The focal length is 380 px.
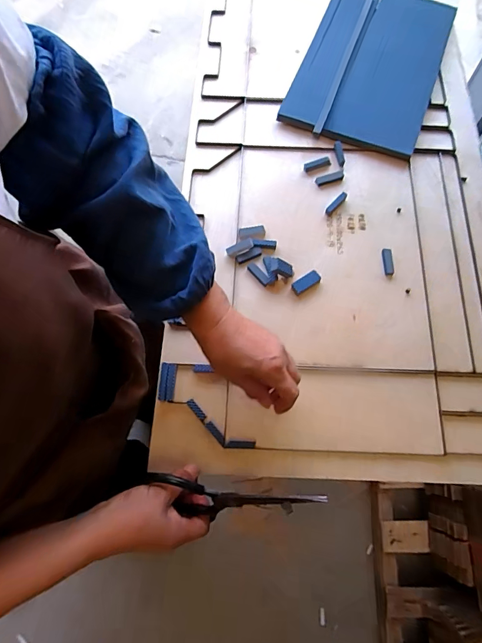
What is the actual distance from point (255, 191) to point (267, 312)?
199 mm

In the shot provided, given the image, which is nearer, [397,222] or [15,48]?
[15,48]

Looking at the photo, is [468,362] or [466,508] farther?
[466,508]

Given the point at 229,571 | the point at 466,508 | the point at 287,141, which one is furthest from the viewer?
the point at 229,571

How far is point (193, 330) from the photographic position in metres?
0.388

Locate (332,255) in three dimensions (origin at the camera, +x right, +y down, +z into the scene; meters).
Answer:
(0.132, -0.096, 0.532)

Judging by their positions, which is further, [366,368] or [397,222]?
[397,222]

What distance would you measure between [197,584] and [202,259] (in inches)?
44.35

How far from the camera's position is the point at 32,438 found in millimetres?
264

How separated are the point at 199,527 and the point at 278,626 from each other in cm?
86.2

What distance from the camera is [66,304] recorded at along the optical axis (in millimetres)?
265

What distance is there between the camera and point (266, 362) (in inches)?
15.19

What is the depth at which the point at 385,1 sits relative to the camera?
0.696m

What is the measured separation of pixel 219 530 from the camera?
3.913ft

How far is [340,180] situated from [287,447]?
39.6cm

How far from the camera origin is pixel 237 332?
389 mm

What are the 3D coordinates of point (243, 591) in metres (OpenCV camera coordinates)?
(0.011, 0.753, 1.119)

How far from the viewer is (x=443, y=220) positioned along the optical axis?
54.6 cm

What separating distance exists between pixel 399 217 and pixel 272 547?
40.56 inches

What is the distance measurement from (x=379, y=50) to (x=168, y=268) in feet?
2.150

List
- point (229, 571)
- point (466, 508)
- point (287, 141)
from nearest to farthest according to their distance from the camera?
point (287, 141), point (466, 508), point (229, 571)

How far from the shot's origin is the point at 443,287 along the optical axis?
0.514m

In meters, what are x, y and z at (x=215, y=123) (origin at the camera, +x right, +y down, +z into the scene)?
(-0.041, -0.329, 0.611)
